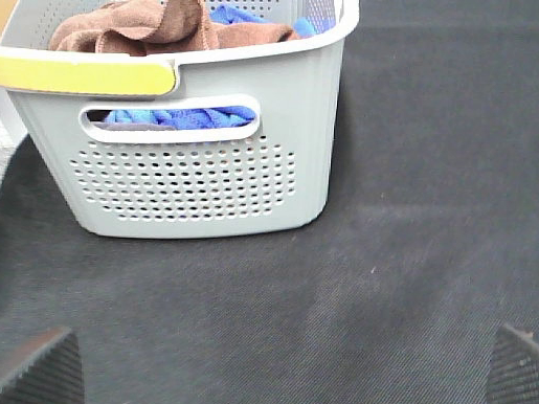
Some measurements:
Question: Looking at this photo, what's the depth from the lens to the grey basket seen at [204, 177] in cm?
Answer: 40.7 centimetres

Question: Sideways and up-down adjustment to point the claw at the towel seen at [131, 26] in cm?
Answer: 13.0 centimetres left / 7.6 centimetres up

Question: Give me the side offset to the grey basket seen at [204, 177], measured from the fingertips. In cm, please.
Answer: 6.1 centimetres left

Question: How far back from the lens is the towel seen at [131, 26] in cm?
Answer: 45.2 centimetres

